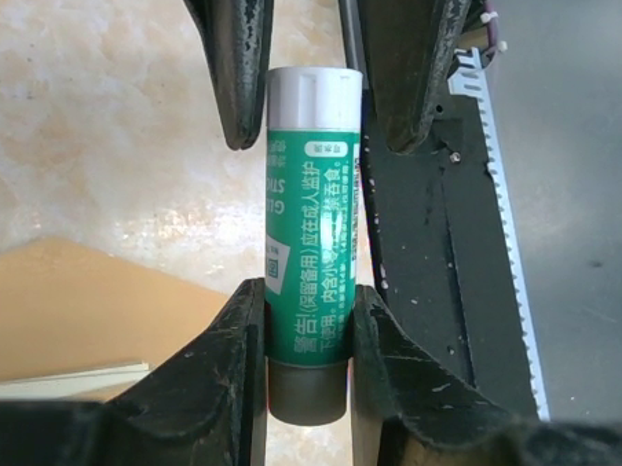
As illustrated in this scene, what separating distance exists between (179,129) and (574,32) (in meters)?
0.421

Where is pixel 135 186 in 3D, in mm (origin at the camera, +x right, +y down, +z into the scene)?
(-107, -29, 363)

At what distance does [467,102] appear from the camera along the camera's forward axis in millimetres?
491

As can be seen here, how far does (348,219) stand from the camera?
0.120 meters

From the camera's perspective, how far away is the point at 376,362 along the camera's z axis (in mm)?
95

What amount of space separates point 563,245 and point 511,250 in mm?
59

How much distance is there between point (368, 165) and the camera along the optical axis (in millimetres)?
438

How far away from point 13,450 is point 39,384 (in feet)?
1.026

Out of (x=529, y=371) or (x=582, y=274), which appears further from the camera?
(x=582, y=274)

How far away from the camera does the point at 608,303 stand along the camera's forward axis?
1.641 feet

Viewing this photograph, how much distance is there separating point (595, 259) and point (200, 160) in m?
0.345

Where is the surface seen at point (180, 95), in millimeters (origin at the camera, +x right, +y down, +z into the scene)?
(-86, -91, 392)

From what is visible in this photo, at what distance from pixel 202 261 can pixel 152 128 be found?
0.091 metres

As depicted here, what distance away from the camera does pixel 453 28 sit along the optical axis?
0.120 metres

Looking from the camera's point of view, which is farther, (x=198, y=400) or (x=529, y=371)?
(x=529, y=371)

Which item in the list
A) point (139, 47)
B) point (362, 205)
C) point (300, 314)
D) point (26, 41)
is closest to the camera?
point (300, 314)

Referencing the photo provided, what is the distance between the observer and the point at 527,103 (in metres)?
0.526

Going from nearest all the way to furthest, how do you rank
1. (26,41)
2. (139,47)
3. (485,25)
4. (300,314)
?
(300,314) < (26,41) < (139,47) < (485,25)

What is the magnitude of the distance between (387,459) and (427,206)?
384 mm

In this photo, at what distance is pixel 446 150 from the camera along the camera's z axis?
467 millimetres

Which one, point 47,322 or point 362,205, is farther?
point 362,205

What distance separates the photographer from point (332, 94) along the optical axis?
11.4cm

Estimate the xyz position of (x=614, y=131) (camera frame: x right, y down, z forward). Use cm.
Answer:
(29.0, -9.8, 56.6)
